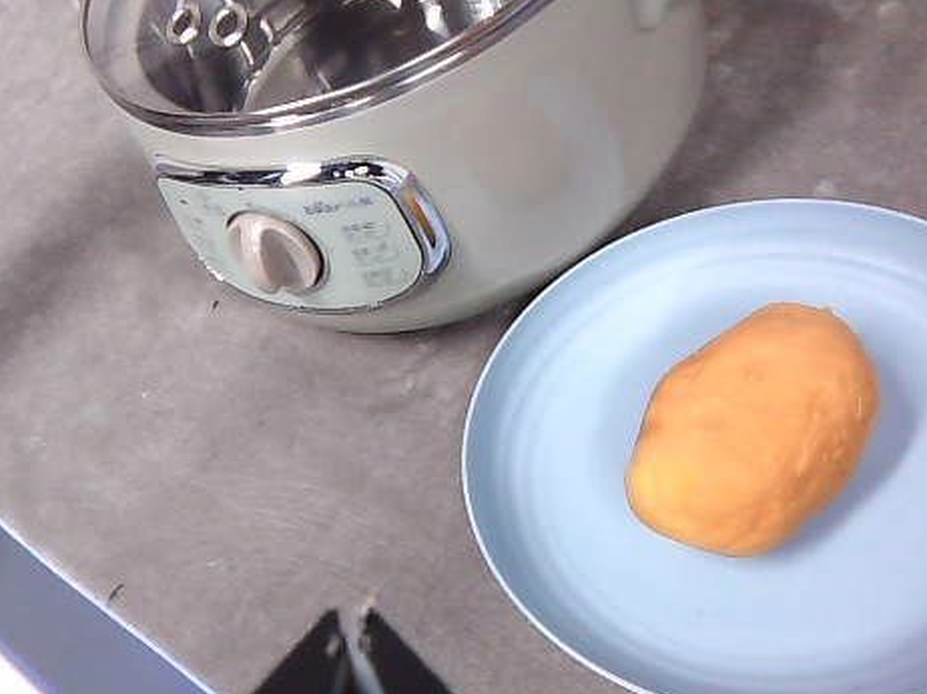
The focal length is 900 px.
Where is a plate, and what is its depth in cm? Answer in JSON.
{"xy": [849, 622], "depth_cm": 28.7}
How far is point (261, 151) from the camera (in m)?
0.317
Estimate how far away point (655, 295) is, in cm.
36.6
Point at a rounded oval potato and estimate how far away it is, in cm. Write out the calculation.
Pixel: (757, 426)
Edges: (651, 524), (856, 339)
Apparent span = √((856 − 651)² + (524 − 339)²) = 276 px
Physical span ≈ 8.6 cm
Depth = focal length × physical span / apparent span = 900 × 8.6 / 276 = 28.0 cm
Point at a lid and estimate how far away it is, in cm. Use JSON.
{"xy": [265, 59], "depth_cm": 45.7}
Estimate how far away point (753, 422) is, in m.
0.274
